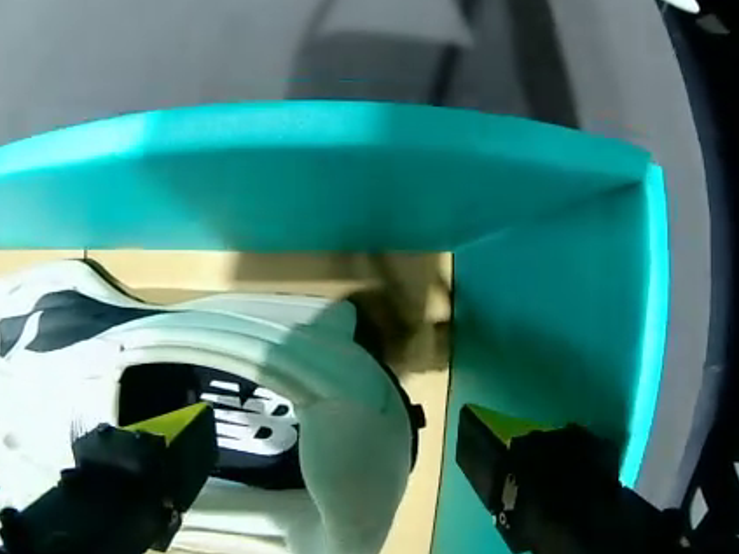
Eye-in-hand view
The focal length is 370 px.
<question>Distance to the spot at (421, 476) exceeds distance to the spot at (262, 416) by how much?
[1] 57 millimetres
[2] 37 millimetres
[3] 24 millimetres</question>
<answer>1</answer>
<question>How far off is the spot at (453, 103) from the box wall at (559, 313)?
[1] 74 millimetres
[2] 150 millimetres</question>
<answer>2</answer>
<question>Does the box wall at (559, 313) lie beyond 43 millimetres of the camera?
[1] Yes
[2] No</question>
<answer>1</answer>
